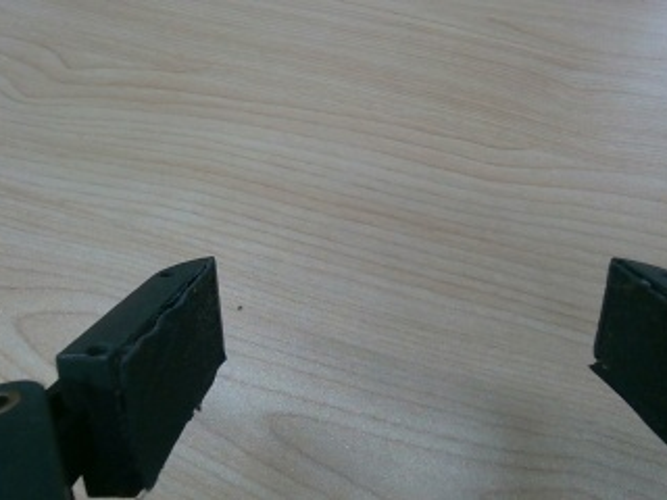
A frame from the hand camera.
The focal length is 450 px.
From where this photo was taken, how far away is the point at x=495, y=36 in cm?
The camera is 22.3 cm from the point at x=495, y=36.
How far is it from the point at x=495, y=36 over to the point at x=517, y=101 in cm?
5.3 cm or so.
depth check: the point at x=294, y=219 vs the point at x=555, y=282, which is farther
the point at x=294, y=219
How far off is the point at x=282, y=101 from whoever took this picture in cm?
Roughly 20.4 cm from the viewpoint.
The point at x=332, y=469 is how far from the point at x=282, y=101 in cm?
Estimated: 15.3 cm.
